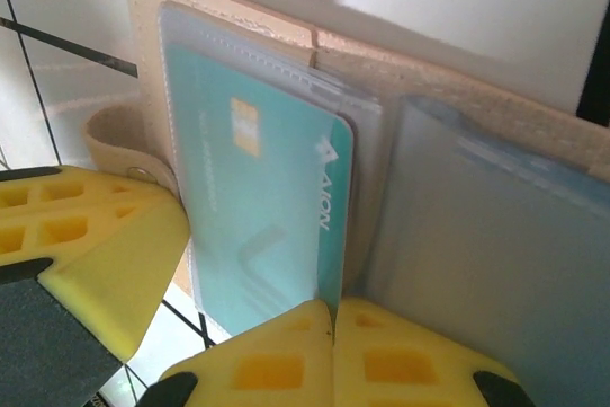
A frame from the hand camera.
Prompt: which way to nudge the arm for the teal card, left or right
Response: Left

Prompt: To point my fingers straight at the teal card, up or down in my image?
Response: Up

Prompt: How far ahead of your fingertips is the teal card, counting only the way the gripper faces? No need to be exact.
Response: About 12 mm

